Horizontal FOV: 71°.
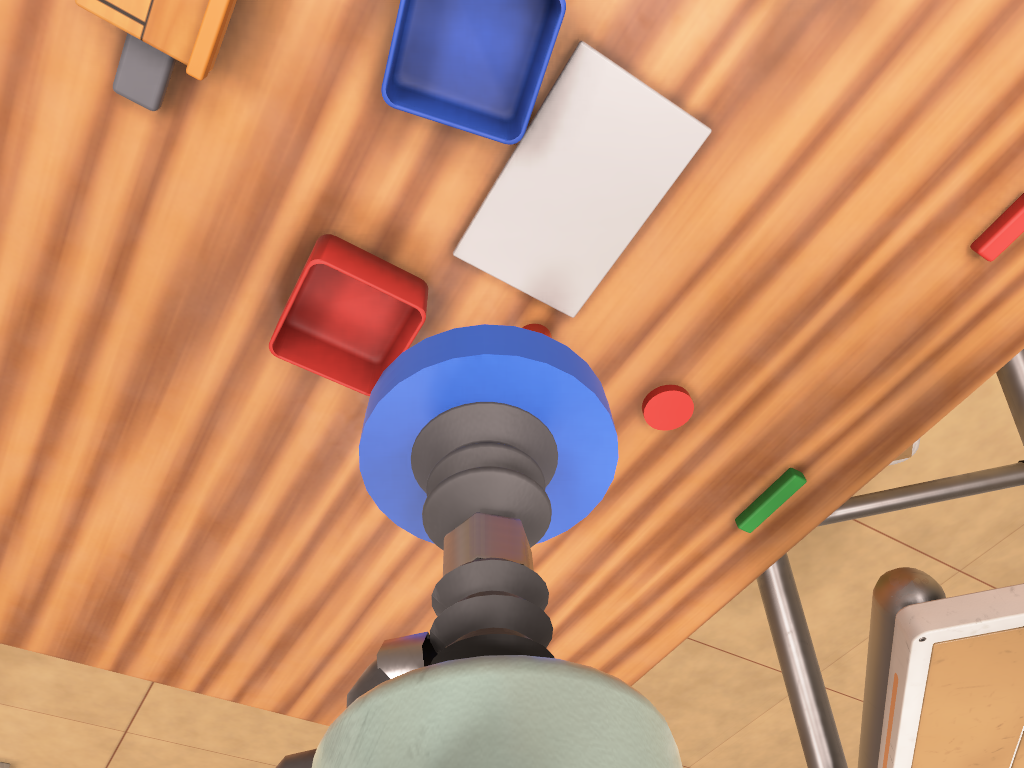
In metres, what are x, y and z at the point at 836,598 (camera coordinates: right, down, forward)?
(0.931, 0.615, 2.042)

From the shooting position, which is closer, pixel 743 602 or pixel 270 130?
pixel 270 130

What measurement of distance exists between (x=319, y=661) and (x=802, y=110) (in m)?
0.74

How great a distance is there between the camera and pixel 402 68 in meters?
0.46

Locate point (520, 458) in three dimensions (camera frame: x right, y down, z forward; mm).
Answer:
(1, 12, 110)

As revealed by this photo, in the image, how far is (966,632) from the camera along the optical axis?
0.50 metres

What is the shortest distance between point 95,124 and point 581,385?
48.9 cm

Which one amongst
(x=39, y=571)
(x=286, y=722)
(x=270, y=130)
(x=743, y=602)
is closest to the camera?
(x=270, y=130)

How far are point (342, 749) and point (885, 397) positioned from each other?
2.207ft

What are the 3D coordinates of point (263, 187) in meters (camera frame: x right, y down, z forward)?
(-0.175, -0.138, 0.500)

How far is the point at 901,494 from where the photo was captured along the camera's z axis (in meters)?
1.03

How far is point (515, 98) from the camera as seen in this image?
1.547ft

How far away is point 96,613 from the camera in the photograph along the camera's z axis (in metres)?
0.75

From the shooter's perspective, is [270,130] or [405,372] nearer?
[405,372]

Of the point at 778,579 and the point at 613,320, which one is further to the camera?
the point at 778,579

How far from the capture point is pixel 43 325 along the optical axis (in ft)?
1.81

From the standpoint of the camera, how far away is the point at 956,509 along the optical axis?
1854 millimetres

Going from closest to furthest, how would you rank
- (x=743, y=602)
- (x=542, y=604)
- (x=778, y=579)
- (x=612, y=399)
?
(x=542, y=604)
(x=612, y=399)
(x=778, y=579)
(x=743, y=602)

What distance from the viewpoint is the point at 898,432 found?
2.182 feet

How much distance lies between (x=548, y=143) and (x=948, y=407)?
0.45 m

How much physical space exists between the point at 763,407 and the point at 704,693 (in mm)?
1956

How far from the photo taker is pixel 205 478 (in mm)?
651

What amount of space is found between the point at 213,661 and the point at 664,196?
70.1 cm
